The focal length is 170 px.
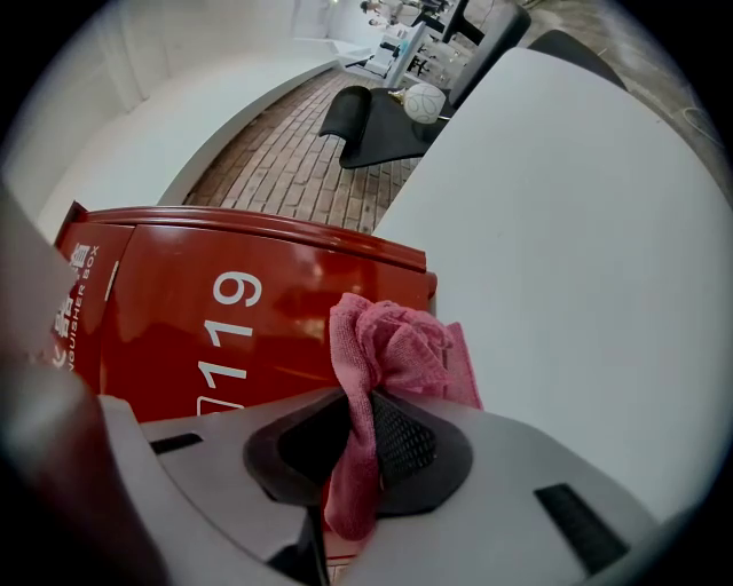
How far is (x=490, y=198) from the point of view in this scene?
113mm

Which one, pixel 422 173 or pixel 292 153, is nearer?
pixel 422 173

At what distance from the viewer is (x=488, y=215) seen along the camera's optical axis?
0.116m

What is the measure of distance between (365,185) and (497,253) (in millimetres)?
763

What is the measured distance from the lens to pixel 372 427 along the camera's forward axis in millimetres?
95

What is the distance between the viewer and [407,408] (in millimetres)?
74

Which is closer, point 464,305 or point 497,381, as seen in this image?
point 497,381

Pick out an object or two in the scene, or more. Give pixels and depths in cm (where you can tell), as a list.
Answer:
- box (172, 332)
- cloth (395, 343): 10.3 cm

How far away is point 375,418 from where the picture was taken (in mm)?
95

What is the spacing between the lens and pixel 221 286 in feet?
0.334

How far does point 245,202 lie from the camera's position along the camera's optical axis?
1.692 feet

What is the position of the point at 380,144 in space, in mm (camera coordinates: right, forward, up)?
(71, 507, 587)

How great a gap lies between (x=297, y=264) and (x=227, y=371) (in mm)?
88

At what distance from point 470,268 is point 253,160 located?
924 millimetres

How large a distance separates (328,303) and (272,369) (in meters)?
0.058

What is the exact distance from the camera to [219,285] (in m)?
0.101

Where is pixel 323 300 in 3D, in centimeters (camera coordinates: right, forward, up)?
(-2.7, 12.1, 0.1)
